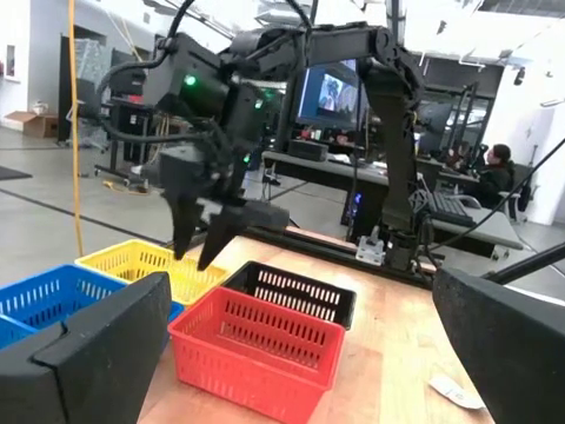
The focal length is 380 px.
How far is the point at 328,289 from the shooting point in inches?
20.15

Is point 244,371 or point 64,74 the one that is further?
point 64,74

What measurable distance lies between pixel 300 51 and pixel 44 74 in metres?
5.646

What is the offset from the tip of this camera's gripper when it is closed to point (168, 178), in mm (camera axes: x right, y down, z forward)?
(-119, -54, 267)

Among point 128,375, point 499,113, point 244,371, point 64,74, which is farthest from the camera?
point 64,74

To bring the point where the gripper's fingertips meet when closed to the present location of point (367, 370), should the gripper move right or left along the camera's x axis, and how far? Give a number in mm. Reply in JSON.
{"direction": "right", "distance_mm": 91}

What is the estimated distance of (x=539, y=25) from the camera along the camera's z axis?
4149 mm

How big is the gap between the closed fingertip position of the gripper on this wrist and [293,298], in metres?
0.423

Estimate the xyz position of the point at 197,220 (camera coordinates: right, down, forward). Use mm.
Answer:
(-101, 11, 446)

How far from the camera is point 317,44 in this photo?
44.8 centimetres

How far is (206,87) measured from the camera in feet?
1.205

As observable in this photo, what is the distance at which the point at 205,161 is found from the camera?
0.363 metres

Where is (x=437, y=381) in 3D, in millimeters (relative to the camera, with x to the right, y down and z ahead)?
(177, 194, 441)

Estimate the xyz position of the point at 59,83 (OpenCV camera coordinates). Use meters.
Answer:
(-2.966, -1.713, 4.904)

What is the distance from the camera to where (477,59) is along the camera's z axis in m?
4.368

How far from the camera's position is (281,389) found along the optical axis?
31.1cm

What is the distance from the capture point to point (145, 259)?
50.8cm

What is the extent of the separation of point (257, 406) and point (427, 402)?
0.190 m

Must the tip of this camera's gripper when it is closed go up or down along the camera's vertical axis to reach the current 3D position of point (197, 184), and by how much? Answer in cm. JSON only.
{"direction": "up", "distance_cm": 4.7}

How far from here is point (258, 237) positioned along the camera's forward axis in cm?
81.4

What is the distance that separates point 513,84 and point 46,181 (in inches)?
196.49

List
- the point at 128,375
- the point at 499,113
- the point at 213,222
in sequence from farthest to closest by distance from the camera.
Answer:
1. the point at 499,113
2. the point at 213,222
3. the point at 128,375

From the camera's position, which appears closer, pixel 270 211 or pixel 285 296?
pixel 270 211

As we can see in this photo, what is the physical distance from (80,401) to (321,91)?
1.289 m

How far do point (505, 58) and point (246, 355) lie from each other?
4.993 metres

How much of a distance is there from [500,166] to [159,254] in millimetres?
3722

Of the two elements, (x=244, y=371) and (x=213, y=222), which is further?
(x=213, y=222)
